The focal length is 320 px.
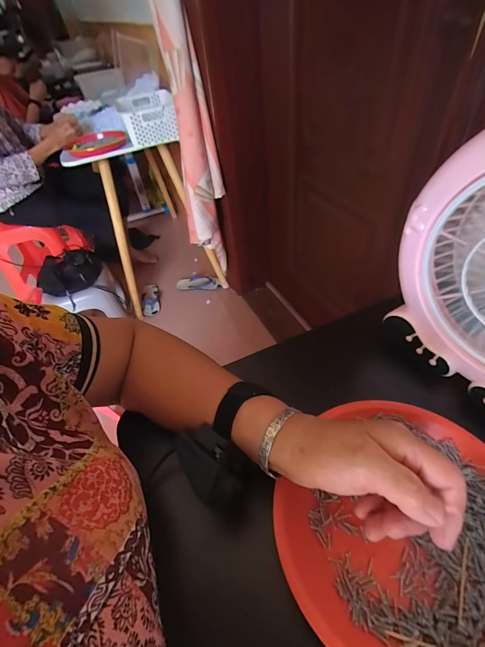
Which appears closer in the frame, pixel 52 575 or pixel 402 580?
pixel 52 575

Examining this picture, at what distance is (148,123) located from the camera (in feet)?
3.632

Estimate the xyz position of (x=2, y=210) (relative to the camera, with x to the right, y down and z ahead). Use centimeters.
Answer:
(-94.1, -44.5, 125.3)

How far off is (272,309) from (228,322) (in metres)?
0.234

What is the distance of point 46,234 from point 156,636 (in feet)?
5.074

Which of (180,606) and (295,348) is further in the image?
(295,348)

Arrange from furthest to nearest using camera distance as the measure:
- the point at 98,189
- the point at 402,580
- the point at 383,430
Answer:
the point at 98,189 → the point at 402,580 → the point at 383,430

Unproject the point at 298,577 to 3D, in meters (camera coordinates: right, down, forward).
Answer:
(0.040, 0.183, 0.231)

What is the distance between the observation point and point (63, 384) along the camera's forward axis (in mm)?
256

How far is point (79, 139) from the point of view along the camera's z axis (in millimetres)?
1176

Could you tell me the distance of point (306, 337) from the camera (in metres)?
0.463

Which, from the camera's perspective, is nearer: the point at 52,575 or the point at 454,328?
the point at 52,575

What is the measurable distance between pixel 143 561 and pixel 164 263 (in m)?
1.772

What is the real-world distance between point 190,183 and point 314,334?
91.8 centimetres

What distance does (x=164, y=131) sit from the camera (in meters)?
1.106

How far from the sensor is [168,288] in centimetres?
173.7

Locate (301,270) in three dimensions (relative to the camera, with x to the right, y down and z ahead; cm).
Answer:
(32.8, -29.7, 179.0)

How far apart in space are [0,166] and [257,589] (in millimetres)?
1418

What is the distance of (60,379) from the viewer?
25.2cm

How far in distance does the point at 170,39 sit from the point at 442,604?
1222 mm

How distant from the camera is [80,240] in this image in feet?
5.671

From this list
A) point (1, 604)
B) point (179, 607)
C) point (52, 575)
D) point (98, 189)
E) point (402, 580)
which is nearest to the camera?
point (1, 604)

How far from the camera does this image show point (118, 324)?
34.0cm
